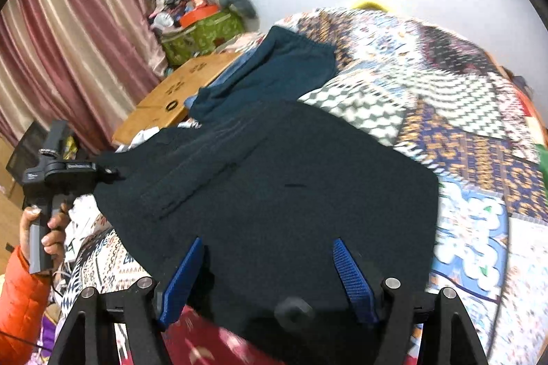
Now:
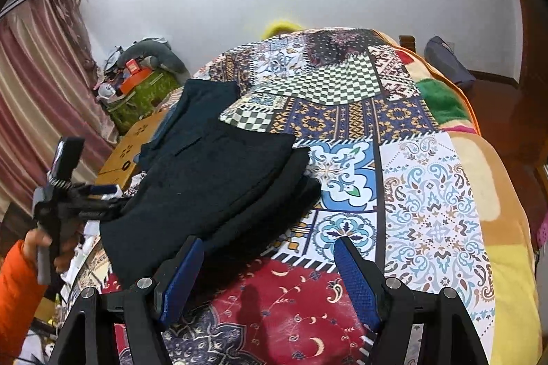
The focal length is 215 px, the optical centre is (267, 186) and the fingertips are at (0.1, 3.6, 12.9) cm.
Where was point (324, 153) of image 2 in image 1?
[459, 198]
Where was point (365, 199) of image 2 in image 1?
[491, 284]
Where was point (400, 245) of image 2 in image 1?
[502, 349]
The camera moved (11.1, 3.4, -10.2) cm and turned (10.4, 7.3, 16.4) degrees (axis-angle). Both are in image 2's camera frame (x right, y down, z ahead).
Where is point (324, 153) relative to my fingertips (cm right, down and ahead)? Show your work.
Same point in image 1: (459, 198)
Lens distortion: too large to triangulate
Estimated depth ≈ 29.2 cm
Right of the camera ≈ 8.0 cm
Down from the camera ≈ -4.6 cm
Offset = (right, down, depth) - fingertips = (8.0, -4.6, 29.2) - (0.1, 3.6, 12.9) = (7.9, -8.2, 16.3) cm
Between the fingers? no
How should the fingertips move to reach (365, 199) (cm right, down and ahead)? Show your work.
Same point in image 1: (491, 284)
Lens distortion: too large to triangulate
Estimated depth ≈ 21.2 cm
Right of the camera ≈ 10.6 cm
Down from the camera ≈ 1.4 cm
Offset = (right, down, depth) - fingertips = (10.6, 1.4, 21.2) - (0.1, 3.6, 12.9) = (10.5, -2.2, 8.3) cm
Between the fingers? no
